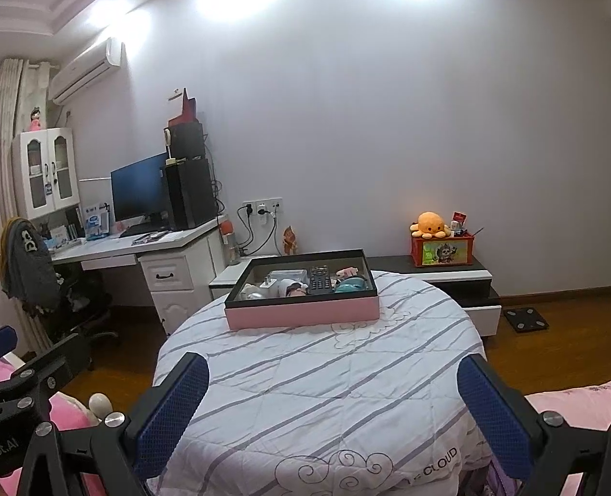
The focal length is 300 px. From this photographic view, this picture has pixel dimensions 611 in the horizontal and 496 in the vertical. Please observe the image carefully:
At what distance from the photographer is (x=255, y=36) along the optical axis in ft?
4.801

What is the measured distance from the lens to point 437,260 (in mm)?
1455

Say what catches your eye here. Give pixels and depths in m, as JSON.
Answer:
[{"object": "striped white quilt", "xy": [317, 395], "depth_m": 0.345}, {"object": "orange plush", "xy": [429, 226], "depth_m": 1.426}, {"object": "black remote", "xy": [318, 280], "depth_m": 0.605}]

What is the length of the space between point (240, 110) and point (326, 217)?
2.721 ft

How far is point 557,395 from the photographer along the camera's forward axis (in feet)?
1.256

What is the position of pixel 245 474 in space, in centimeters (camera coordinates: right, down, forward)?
(-7.2, 24.6, 25.4)

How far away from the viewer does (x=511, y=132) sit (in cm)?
136.5

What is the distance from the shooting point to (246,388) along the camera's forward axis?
37.5cm

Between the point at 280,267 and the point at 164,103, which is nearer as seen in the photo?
the point at 280,267

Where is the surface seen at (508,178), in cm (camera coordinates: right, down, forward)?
(119.9, -44.5, 144.7)

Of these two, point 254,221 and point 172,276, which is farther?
point 254,221

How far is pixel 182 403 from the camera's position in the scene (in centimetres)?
8.9

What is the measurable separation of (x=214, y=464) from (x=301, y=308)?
0.302 metres

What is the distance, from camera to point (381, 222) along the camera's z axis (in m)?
1.669

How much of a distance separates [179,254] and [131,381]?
2.772 feet

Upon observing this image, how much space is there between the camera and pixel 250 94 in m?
1.574

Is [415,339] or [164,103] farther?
[164,103]

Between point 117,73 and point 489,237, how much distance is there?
2.892 m
